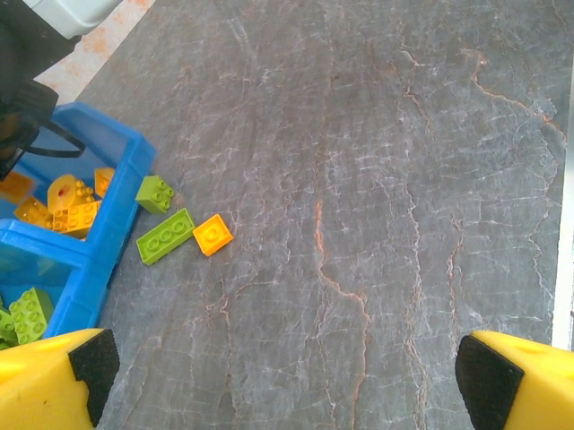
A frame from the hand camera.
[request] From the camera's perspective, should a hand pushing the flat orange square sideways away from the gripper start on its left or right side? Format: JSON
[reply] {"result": "right"}
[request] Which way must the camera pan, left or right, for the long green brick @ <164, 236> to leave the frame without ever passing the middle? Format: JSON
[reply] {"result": "right"}
